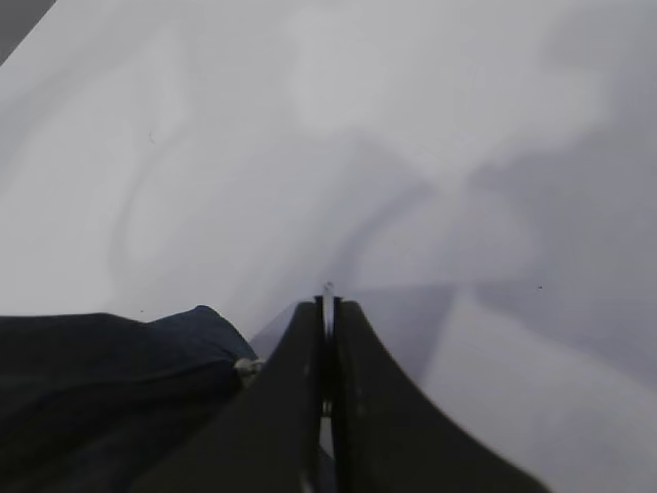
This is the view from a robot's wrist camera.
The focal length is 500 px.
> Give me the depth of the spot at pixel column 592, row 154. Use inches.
8.8 in
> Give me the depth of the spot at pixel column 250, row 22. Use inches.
15.2 in
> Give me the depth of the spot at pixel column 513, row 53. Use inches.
10.5 in
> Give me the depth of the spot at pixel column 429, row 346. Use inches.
8.5 in
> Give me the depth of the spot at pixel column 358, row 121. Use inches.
11.5 in
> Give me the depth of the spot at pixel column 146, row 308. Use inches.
11.6 in
